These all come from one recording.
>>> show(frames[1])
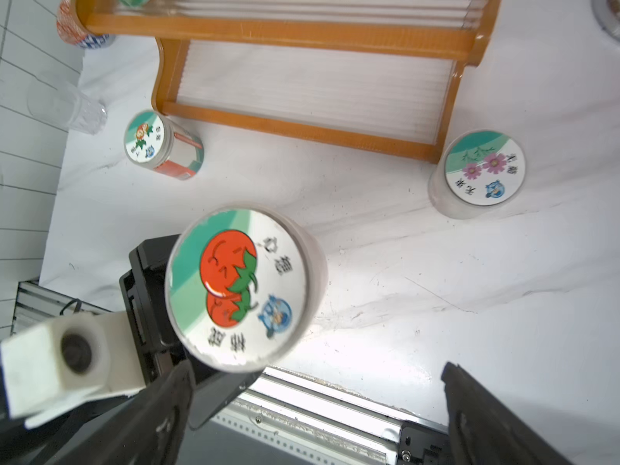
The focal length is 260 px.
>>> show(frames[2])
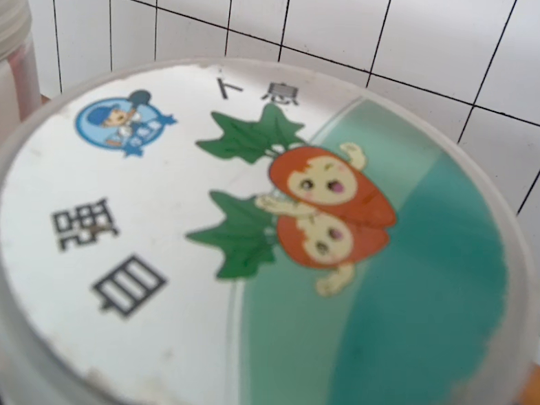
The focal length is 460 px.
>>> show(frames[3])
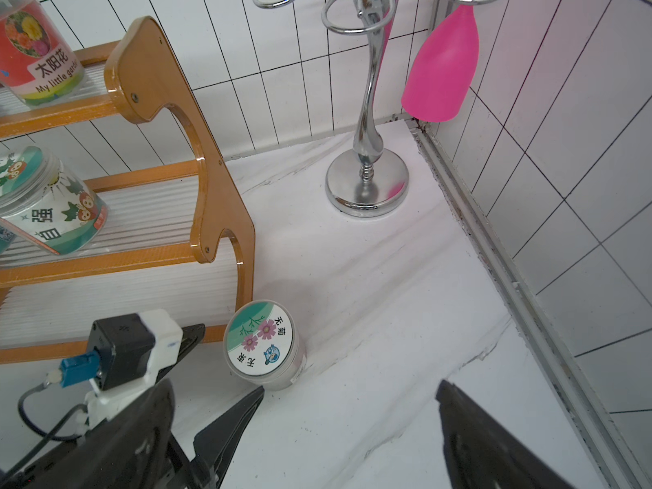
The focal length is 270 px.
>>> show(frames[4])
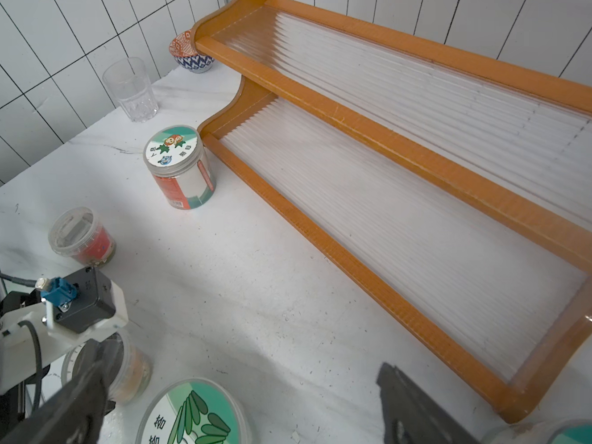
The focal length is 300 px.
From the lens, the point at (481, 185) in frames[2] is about 8 cm away.
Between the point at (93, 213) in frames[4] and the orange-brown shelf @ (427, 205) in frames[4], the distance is 44 cm.
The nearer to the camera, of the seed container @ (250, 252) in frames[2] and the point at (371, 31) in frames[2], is the seed container @ (250, 252) in frames[2].
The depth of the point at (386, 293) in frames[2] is 6 cm.
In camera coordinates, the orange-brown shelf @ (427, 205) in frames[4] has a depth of 42 cm.
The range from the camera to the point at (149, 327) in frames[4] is 34 cm.
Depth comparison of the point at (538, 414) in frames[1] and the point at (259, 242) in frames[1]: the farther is the point at (538, 414) in frames[1].
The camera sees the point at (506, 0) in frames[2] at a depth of 30 cm.
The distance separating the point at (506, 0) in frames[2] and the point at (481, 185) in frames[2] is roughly 28 cm.
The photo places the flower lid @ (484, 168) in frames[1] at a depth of 27 cm.
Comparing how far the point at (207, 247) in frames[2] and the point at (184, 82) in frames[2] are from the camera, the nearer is the point at (207, 247) in frames[2].
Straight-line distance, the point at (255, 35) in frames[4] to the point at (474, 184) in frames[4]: 32 cm.
